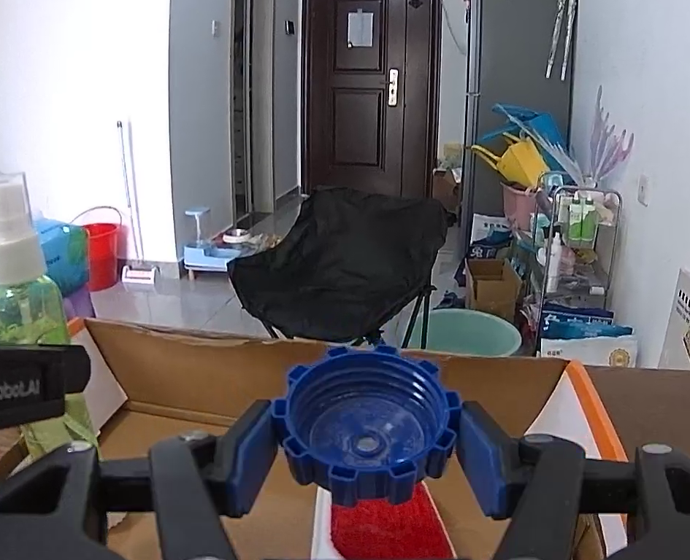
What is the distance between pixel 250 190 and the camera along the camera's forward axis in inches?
149.75

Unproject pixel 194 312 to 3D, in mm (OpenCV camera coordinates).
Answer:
(-687, 147, 2418)

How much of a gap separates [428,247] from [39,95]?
2.43 m

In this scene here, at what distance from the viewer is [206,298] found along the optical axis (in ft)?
8.48

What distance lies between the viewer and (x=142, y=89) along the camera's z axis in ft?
8.16

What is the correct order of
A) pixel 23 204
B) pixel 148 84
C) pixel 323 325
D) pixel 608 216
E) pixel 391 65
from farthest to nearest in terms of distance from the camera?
pixel 391 65
pixel 148 84
pixel 608 216
pixel 323 325
pixel 23 204

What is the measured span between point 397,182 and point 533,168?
236.5 cm

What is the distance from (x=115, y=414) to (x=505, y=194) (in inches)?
100.13

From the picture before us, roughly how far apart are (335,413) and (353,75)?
15.126 feet

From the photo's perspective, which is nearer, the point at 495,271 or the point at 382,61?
the point at 495,271

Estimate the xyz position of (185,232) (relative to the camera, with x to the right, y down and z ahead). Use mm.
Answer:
(-866, -254, 2854)

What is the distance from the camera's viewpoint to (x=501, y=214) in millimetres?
2771

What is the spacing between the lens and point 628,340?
144.2 cm

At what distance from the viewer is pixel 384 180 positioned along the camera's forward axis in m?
4.64

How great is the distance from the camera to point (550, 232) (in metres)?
1.77

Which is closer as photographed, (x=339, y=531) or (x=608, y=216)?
(x=339, y=531)

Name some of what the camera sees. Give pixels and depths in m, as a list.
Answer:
- bottle (20,299): 0.176 m
- blue ribbed cap (368,434): 0.143 m

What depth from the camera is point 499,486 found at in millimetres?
94
